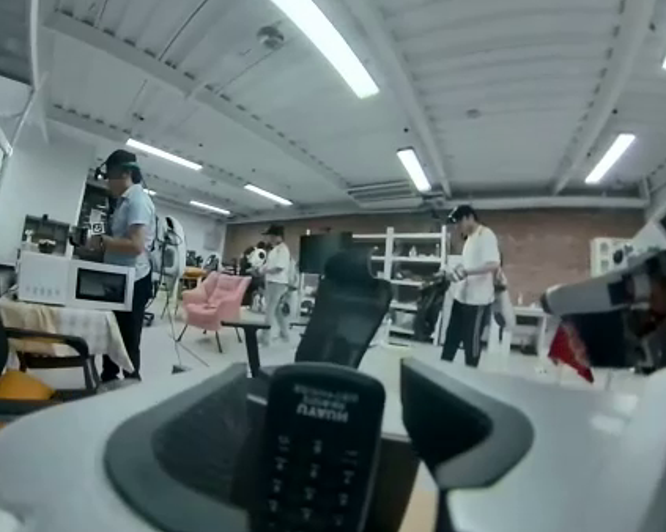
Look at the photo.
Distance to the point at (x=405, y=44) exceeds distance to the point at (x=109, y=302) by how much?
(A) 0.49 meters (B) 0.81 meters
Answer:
(A) 0.49 meters
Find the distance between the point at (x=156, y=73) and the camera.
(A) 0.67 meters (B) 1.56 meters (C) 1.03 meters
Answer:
(B) 1.56 meters
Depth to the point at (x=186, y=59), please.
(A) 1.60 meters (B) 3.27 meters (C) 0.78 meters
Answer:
(A) 1.60 meters
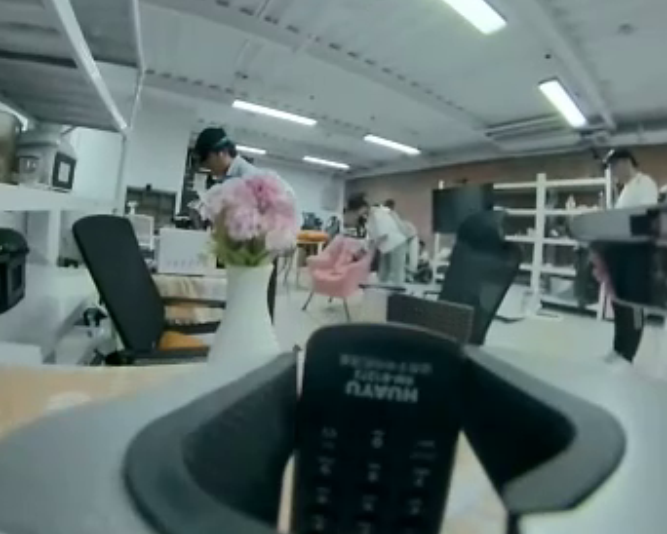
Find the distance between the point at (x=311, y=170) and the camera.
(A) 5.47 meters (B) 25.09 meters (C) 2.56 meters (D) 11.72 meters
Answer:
(A) 5.47 meters
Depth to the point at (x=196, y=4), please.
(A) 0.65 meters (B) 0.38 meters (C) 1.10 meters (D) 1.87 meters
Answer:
(D) 1.87 meters
